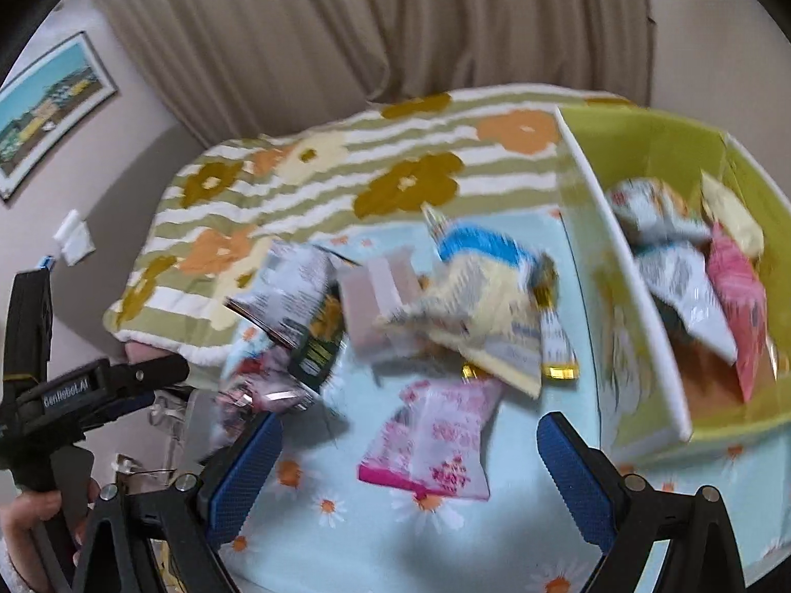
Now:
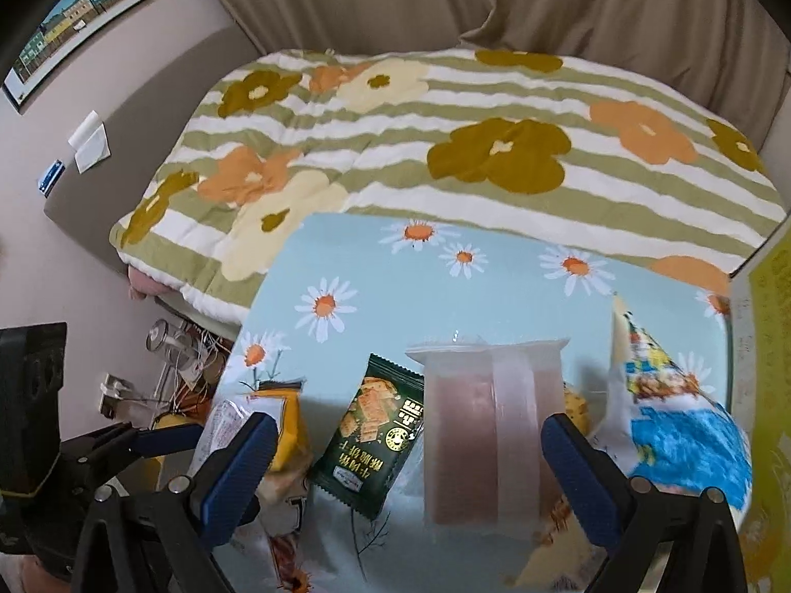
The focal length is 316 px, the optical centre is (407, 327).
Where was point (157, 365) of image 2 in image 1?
[162, 441]
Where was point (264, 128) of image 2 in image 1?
[223, 211]
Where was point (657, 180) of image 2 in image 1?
[536, 165]
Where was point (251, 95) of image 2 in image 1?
[206, 186]
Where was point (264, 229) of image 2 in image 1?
[240, 286]
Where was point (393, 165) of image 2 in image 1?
[328, 218]
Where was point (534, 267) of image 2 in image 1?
[409, 236]
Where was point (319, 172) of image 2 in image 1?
[275, 237]
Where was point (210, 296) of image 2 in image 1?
[205, 347]
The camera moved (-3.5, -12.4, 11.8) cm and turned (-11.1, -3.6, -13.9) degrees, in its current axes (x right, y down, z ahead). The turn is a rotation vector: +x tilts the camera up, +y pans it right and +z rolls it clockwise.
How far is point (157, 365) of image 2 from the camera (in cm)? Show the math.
Same point in image 1: (162, 441)
Lens distortion: too large to triangulate
Estimated depth ~ 90.8 cm
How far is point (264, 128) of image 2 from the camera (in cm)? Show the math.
Same point in image 1: (223, 211)
Lens distortion: too large to triangulate
Estimated depth ~ 67.1 cm
